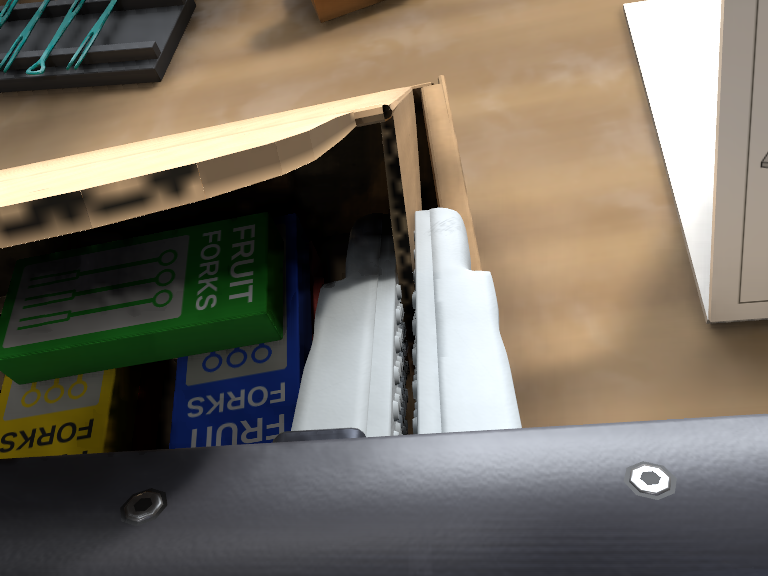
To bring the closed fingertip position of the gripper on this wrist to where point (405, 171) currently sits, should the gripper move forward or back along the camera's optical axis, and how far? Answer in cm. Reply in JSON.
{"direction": "back", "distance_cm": 2.8}

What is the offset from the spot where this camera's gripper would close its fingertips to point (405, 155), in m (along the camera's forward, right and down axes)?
(-0.023, -0.002, -0.017)

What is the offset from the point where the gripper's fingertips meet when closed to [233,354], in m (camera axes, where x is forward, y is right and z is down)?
(0.081, -0.057, 0.031)

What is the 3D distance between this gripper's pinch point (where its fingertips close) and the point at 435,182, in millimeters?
67

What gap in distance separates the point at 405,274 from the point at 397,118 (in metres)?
0.03

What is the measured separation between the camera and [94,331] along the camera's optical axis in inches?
9.38

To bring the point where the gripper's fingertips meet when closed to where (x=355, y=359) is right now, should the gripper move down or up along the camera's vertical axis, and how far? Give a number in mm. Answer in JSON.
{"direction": "down", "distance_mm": 20}

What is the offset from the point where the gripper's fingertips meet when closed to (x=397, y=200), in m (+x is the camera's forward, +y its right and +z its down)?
(-0.038, -0.004, -0.007)

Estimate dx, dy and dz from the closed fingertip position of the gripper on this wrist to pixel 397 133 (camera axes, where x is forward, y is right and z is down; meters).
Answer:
(-0.043, -0.004, -0.017)

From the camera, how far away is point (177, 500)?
0.07m

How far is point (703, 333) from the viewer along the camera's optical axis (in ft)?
0.84

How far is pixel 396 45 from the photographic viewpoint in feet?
1.27

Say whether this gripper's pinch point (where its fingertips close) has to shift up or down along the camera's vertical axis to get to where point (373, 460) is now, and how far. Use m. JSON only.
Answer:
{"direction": "down", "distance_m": 0.027}

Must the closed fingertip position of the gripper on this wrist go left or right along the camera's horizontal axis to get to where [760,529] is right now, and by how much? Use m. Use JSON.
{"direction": "right", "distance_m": 0.027}

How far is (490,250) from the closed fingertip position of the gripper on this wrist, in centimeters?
13.9

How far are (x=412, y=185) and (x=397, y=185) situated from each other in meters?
0.04

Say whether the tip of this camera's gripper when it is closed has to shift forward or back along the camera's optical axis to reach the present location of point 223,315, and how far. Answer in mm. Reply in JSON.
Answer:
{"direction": "forward", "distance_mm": 68}

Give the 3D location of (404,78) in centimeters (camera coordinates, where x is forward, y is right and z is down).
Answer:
(37.0, 1.1, -10.8)

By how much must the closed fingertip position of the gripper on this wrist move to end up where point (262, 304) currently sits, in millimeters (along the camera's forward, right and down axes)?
(67, -45, 14)

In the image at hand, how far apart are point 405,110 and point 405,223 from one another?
0.152ft
